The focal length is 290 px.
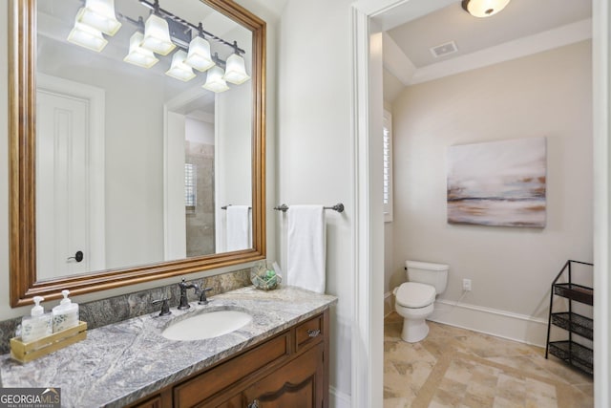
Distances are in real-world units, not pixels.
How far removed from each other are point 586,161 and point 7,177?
347cm

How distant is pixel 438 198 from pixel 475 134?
694 mm

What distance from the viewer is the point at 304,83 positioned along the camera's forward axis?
1.72 metres

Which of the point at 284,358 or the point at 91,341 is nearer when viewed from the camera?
the point at 91,341

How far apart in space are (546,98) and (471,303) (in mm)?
1947

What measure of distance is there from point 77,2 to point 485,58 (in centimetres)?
303

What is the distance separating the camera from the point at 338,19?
61.6 inches

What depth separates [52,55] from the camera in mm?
1065

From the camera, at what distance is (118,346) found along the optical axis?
0.95m

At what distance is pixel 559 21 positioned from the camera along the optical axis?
2225 millimetres

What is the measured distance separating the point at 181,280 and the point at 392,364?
1791mm

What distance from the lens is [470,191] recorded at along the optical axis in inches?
108

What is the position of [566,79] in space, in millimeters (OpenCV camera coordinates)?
(2126, -1011, 2328)

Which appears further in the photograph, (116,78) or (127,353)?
(116,78)

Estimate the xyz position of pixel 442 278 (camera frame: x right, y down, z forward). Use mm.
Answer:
(1364, 741, 2846)

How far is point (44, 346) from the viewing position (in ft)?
2.87

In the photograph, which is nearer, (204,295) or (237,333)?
(237,333)

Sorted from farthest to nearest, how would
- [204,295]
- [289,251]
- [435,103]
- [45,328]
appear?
[435,103], [289,251], [204,295], [45,328]

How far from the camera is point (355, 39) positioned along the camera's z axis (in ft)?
4.87

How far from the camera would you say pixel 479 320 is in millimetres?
2762

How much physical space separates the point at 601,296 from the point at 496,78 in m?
2.27

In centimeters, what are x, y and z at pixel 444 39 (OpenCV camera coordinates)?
(119, -140, 244)

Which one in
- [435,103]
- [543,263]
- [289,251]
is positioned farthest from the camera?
[435,103]
